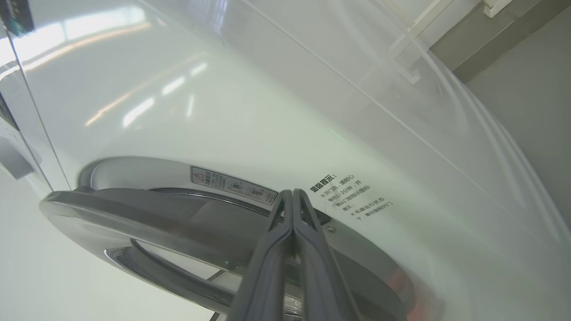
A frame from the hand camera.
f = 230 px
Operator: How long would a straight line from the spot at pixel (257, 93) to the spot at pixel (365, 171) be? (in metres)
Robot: Between the spot at pixel (257, 93) and the spot at pixel (365, 171), the distance is 0.071 m.
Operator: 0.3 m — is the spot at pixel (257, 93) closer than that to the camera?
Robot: Yes.
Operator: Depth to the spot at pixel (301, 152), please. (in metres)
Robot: The distance between the lens and the spot at pixel (301, 152) is 0.125 m.
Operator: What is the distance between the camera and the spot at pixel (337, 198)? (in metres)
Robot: The distance from the camera to the spot at pixel (337, 198) is 0.141 m.
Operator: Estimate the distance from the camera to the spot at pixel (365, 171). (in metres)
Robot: The picture puts the spot at pixel (365, 171) at a depth of 0.124 m.
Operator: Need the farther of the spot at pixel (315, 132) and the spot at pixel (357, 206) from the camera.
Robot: Looking at the spot at pixel (315, 132) and the spot at pixel (357, 206), the one further back is the spot at pixel (357, 206).
